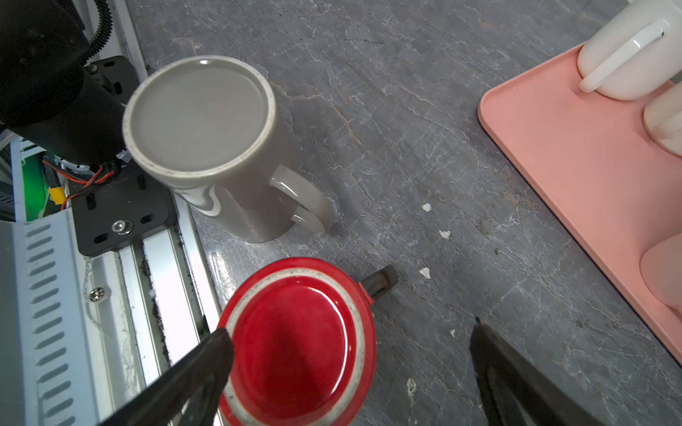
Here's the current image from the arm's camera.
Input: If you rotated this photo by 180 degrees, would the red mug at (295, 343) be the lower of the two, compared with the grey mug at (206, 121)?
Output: No.
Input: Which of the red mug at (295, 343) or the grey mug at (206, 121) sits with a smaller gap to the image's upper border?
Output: The grey mug.
